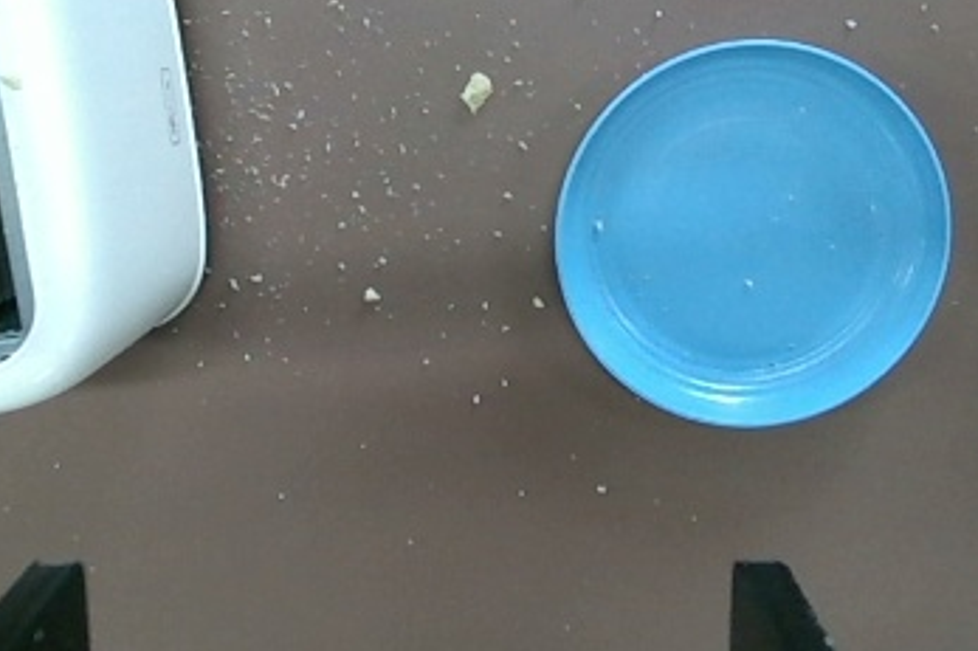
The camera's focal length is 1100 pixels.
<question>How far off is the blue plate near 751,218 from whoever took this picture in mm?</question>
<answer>562 mm</answer>
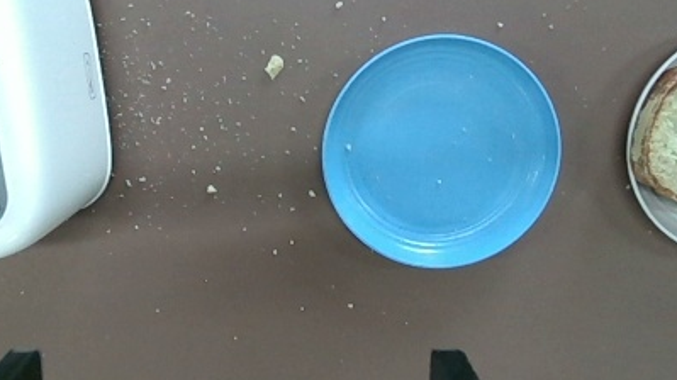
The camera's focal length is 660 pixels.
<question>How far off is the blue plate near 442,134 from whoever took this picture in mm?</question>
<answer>560 mm</answer>
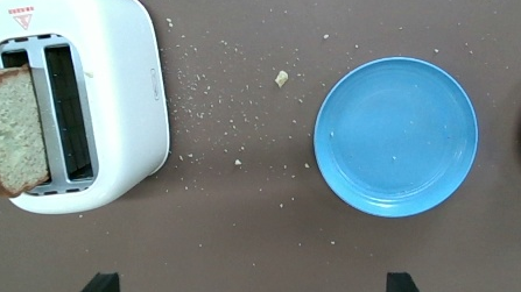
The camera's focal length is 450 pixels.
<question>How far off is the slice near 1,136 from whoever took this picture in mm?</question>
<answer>371 mm</answer>
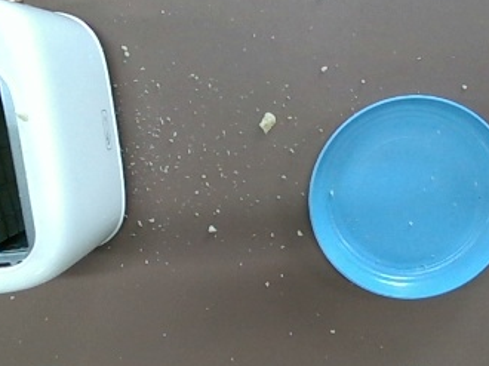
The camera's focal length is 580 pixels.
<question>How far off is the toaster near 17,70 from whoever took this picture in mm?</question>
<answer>406 mm</answer>
